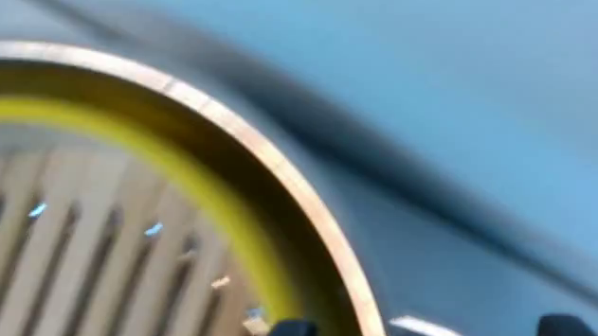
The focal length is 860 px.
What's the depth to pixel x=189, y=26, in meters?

0.276 meters.

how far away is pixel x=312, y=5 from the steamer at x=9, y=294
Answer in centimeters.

13.6 centimeters.

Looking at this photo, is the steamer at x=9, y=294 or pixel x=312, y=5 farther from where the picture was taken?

The steamer at x=9, y=294.

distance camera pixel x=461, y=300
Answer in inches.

11.1 inches.

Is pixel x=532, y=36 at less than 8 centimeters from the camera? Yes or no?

No.

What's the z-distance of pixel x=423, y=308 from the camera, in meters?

0.281 meters.

